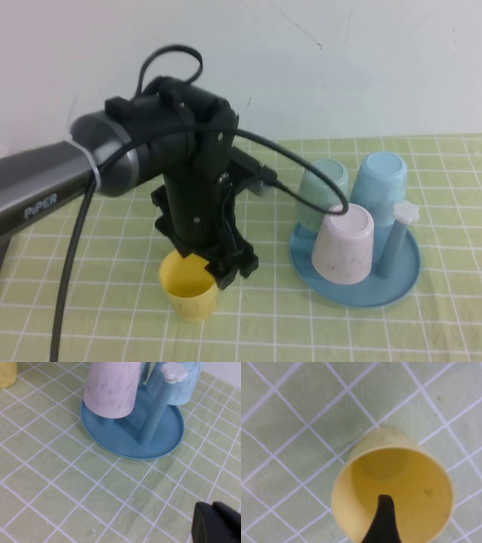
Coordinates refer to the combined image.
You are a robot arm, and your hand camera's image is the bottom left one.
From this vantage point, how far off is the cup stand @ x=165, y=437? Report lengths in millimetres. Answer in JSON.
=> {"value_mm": 400}
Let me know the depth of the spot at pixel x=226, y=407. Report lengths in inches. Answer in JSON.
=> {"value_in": 19.2}
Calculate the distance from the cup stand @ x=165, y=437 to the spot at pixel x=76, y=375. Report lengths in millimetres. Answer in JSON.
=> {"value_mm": 210}
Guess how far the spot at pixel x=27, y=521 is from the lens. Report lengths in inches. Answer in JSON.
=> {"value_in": 11.0}
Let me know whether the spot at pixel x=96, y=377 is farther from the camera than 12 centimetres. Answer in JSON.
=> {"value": true}
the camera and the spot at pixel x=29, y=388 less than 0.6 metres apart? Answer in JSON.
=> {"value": true}
